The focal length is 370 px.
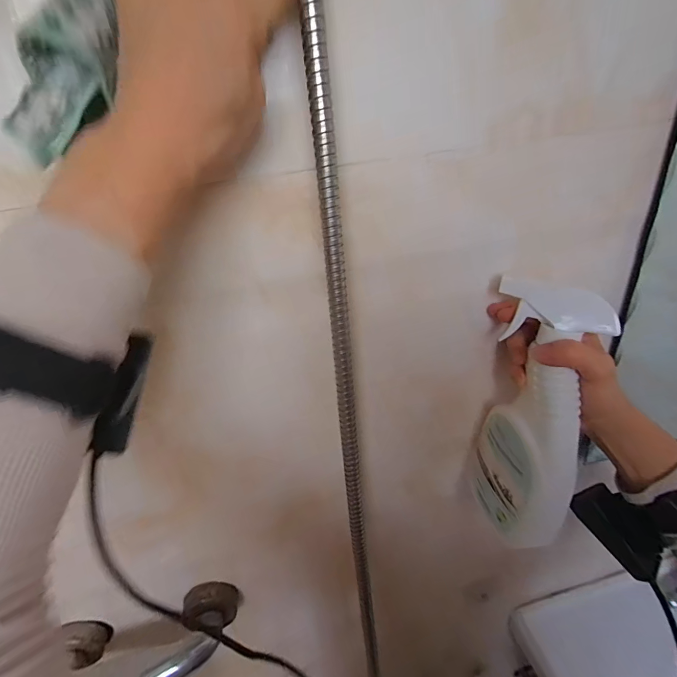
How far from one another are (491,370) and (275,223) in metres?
0.25

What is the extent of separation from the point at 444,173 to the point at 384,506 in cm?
34.1

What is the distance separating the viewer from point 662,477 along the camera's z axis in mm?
286

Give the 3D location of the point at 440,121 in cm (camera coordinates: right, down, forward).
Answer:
(7.1, -15.1, 25.8)

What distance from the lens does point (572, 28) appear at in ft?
0.82

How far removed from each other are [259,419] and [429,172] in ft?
0.79

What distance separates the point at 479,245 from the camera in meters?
0.31

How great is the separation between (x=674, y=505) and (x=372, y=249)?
0.987 feet

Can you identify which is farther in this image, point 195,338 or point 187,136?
point 195,338

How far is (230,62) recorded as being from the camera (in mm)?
167

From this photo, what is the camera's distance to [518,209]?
30.4cm

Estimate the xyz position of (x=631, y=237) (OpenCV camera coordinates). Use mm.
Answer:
(263, -90, 333)

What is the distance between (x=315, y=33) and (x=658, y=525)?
41.8cm

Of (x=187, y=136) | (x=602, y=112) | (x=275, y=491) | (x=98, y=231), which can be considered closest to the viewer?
(x=98, y=231)

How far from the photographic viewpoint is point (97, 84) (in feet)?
0.60

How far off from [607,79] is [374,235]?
0.20 meters

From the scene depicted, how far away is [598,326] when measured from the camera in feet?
0.92

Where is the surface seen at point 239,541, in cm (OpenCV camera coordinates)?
(-11.0, 22.6, 41.3)

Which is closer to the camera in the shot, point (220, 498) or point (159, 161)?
point (159, 161)

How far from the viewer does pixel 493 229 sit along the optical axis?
30.3 cm

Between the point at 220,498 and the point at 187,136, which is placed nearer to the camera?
the point at 187,136

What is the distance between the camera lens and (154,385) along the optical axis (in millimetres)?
296

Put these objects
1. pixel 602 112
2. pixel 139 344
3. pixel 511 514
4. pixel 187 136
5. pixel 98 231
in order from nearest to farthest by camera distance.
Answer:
pixel 98 231, pixel 187 136, pixel 139 344, pixel 602 112, pixel 511 514
